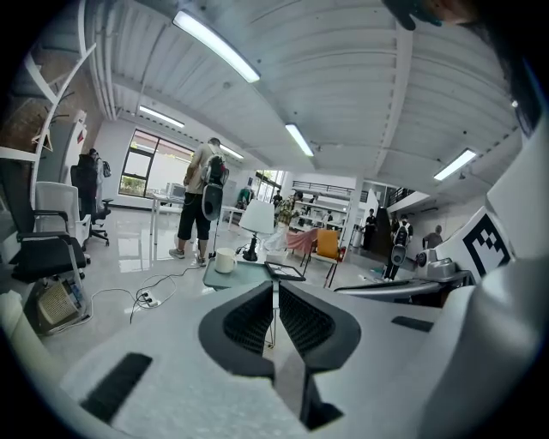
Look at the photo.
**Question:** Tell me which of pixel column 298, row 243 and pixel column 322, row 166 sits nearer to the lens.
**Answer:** Pixel column 298, row 243.

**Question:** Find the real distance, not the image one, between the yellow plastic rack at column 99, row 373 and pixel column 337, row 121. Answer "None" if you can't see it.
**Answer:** None

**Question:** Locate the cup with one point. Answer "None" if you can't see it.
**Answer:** column 225, row 259

